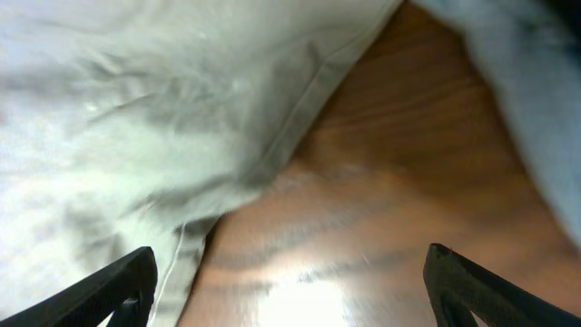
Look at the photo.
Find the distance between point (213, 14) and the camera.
0.174 m
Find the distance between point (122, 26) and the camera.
0.199 m
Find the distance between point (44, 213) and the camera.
0.225 m
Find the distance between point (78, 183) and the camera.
0.213 m
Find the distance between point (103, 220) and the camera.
0.205 m
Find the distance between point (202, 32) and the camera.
0.177 m
